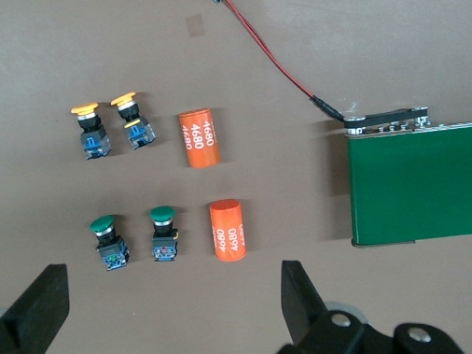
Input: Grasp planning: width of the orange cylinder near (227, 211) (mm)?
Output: 44 mm wide.
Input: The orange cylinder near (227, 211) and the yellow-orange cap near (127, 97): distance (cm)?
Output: approx 21.6 cm
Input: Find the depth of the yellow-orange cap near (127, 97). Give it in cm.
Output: 51.4 cm.
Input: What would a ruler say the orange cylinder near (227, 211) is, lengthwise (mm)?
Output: Looks like 87 mm.
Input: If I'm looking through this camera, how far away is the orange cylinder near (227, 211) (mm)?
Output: That's 520 mm.
